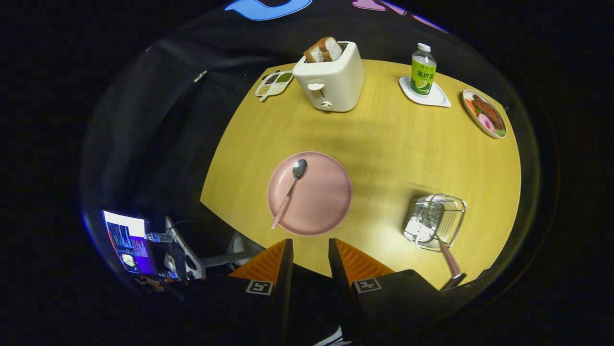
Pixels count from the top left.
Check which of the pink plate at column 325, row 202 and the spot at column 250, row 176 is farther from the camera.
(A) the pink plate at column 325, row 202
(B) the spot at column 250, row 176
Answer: (B)
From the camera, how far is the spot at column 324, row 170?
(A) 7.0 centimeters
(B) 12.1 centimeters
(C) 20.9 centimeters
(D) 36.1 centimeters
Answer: (D)
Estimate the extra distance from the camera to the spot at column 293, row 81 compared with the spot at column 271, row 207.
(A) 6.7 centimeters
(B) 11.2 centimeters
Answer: (B)
